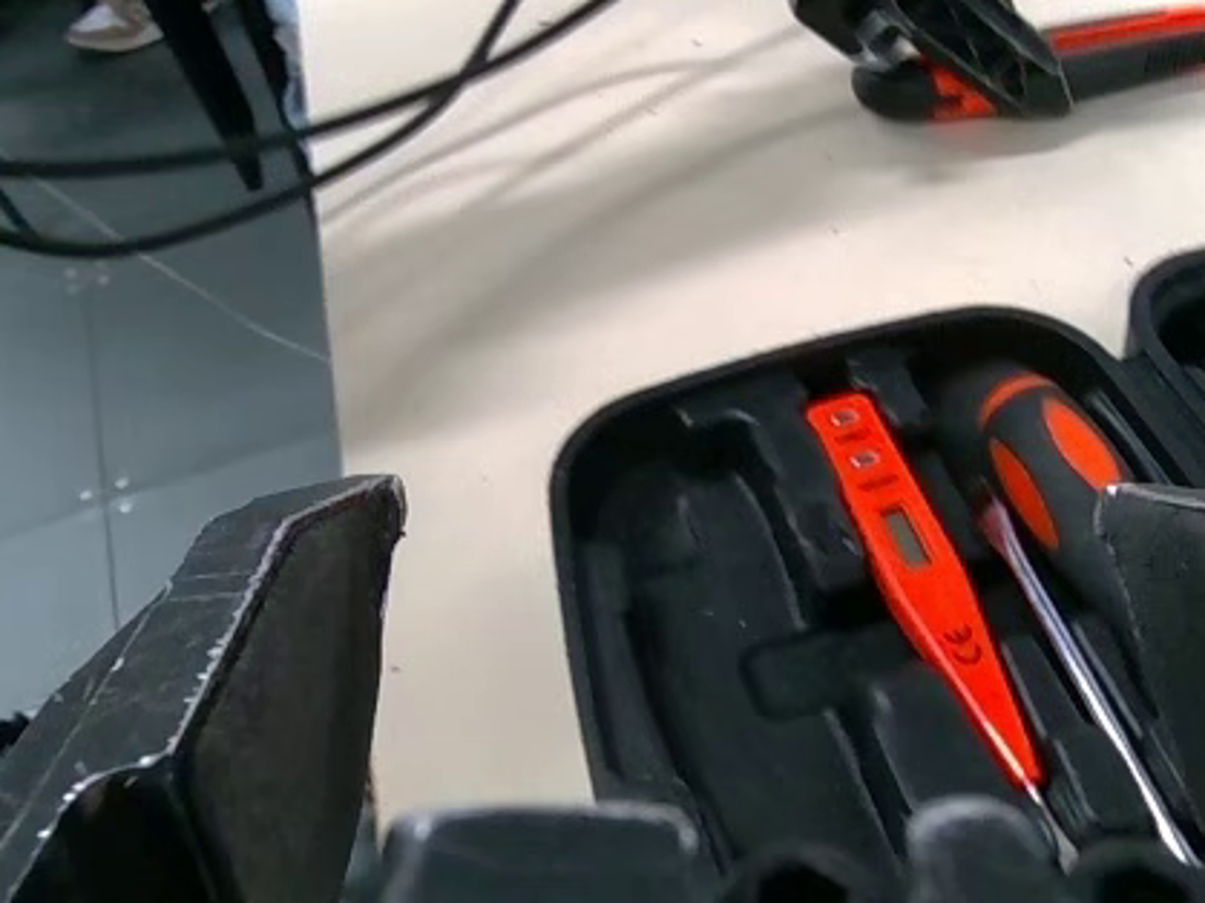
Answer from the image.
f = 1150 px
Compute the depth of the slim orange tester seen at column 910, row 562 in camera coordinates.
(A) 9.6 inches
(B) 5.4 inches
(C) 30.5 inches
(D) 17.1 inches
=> (A)
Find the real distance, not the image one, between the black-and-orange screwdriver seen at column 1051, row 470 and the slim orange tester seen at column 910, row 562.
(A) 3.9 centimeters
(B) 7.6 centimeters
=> (A)
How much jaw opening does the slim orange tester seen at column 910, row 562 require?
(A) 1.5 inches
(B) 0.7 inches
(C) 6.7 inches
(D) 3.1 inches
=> (B)
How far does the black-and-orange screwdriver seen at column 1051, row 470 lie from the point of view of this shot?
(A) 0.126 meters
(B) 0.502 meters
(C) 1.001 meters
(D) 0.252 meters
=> (D)
